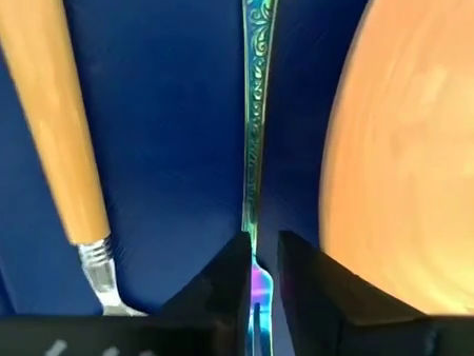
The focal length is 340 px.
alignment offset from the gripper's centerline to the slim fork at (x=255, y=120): 0.002 m to the left, then 0.037 m up.
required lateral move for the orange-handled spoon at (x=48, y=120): Left.
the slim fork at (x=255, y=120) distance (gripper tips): 0.039 m.
